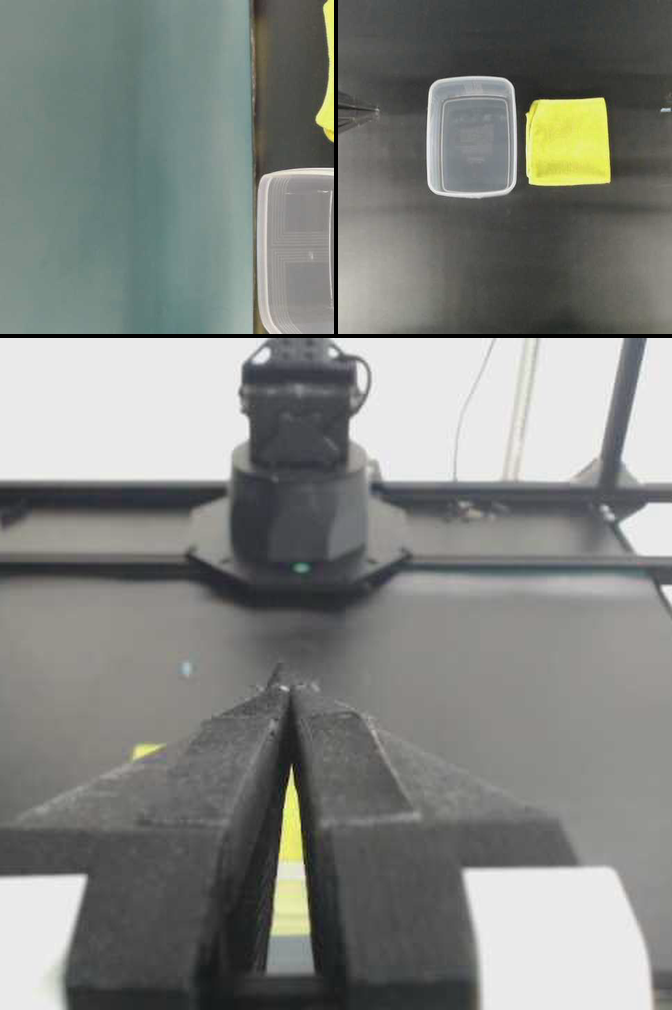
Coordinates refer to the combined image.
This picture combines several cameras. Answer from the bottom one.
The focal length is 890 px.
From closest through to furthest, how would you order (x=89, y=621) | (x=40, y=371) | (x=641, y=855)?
(x=641, y=855) → (x=89, y=621) → (x=40, y=371)

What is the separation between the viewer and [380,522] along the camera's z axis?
0.877 m

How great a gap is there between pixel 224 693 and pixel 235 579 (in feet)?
0.493

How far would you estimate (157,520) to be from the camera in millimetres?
930

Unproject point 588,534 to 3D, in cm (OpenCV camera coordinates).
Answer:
(26.1, -14.4, 92.7)

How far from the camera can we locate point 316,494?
29.62 inches

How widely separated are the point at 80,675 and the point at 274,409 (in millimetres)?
263

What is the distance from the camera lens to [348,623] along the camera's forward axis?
0.759 meters

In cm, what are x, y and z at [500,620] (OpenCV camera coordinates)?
(14.2, -4.7, 77.7)

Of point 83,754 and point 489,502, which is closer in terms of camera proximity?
point 83,754

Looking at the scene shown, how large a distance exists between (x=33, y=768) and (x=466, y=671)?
330mm

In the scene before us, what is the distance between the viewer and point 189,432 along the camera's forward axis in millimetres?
1269

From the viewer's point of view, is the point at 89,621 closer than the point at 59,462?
Yes

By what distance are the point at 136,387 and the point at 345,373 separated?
24.13 inches

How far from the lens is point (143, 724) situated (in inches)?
24.51

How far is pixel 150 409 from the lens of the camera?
124.6 cm

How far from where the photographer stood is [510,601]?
2.641 ft
